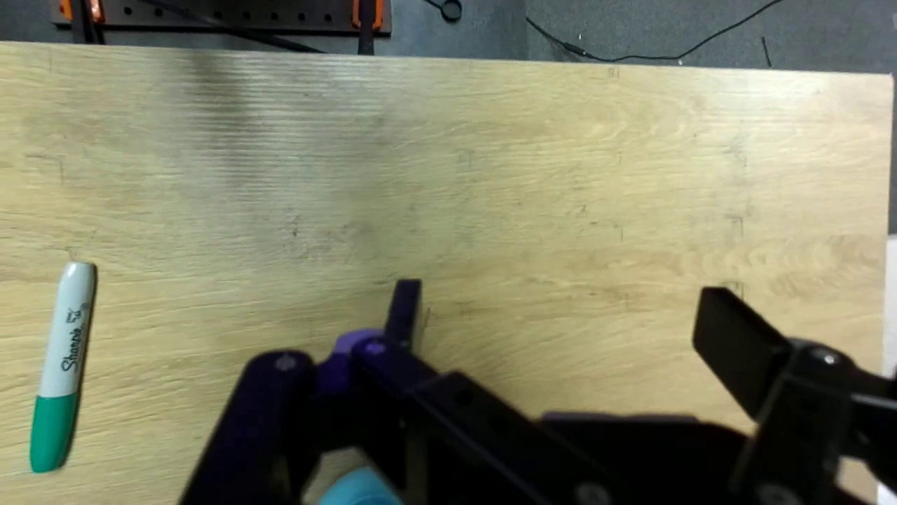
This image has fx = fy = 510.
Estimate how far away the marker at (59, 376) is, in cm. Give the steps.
Physical span ≈ 14.0 cm
Endpoints: (45, 471), (78, 262)
Span in pixels = √((78 - 45)² + (471 - 262)²) = 212 px
Distance = focal length · physical span / span in pixels = 510 · 14.0 / 212 = 33.7 cm
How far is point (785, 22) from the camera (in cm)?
148.1
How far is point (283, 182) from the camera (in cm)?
37.2
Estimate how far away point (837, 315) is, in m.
0.51
